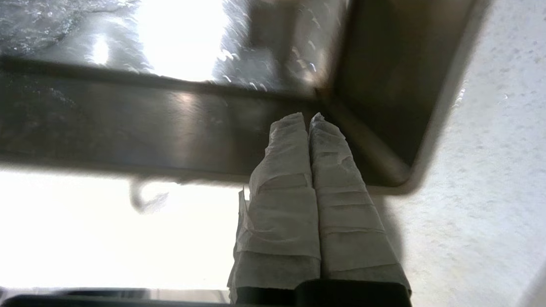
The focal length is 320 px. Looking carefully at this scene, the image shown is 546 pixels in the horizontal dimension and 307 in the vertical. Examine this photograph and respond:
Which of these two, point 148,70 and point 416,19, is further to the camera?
point 148,70

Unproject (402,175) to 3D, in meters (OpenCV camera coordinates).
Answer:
(0.100, 0.017, 0.245)

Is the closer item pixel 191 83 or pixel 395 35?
pixel 395 35

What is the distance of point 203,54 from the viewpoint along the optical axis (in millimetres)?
371

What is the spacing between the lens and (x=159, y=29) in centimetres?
35.5

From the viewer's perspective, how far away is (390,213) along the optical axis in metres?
0.25

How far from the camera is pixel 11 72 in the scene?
12.93 inches

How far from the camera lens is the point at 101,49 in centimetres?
35.3

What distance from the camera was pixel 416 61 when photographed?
9.13 inches

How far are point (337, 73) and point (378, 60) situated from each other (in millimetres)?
93

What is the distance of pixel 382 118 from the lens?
0.28 m

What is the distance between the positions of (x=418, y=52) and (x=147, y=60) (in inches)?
11.34

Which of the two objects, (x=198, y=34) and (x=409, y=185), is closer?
(x=409, y=185)

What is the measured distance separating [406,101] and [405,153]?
1.56 inches

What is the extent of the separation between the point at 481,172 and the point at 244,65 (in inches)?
10.51

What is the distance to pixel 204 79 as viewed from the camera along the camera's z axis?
382 millimetres

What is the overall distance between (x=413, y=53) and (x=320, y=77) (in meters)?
0.17

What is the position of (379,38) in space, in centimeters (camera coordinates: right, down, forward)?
(9.8, -10.6, 29.0)

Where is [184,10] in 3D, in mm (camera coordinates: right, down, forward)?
(-98, -159, 350)

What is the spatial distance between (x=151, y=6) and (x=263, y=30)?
0.412 feet

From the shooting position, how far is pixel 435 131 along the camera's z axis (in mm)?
216
